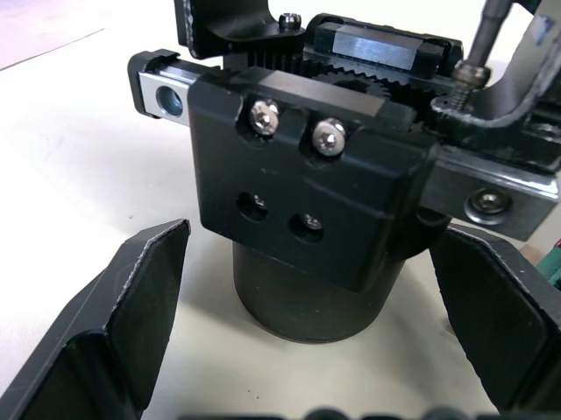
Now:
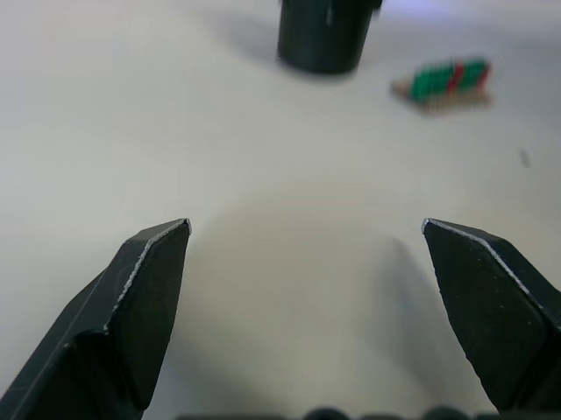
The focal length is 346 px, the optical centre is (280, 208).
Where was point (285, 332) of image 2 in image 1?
out of view
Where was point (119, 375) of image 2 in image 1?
on the gripper
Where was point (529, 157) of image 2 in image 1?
out of view
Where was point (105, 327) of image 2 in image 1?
on the gripper
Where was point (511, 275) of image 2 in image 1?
on the gripper
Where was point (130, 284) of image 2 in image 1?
on the gripper
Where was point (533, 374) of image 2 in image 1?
on the gripper
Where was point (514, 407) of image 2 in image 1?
on the gripper
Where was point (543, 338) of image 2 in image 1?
on the gripper
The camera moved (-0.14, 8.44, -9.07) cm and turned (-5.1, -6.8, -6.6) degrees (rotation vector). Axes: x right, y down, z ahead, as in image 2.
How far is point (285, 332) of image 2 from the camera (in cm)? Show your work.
Match in image 1: out of view, so can't triangulate
Depth ≈ 9.3 cm
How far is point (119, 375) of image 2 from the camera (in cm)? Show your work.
Match in image 1: it moves with the camera, so can't triangulate
Depth ≈ 6.1 cm
